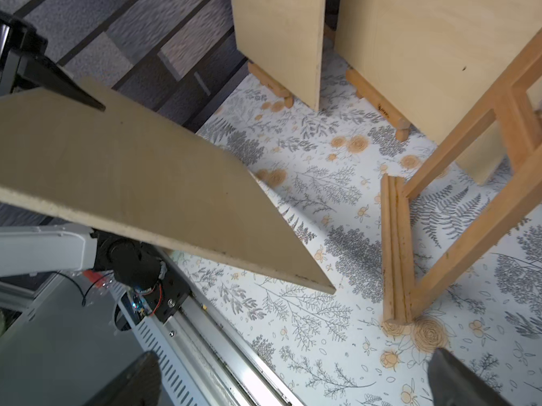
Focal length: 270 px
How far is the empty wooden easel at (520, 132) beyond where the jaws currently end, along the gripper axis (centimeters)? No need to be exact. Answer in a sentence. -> Depth-wise, along the approach, the empty wooden easel at (520, 132) lies in front of the fingers by 13 cm.
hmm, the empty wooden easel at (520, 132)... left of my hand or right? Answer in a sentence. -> Relative to the gripper, the empty wooden easel at (520, 132) is on the right.
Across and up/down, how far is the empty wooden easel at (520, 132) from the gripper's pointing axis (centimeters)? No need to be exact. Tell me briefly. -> It's 16 cm right and 5 cm up.
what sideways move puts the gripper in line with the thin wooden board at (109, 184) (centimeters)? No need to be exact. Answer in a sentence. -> The left-right offset of the thin wooden board at (109, 184) with respect to the end effector is 13 cm left.
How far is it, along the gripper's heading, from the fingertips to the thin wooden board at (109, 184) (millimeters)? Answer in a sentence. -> The axial distance from the jaws to the thin wooden board at (109, 184) is 118 mm.
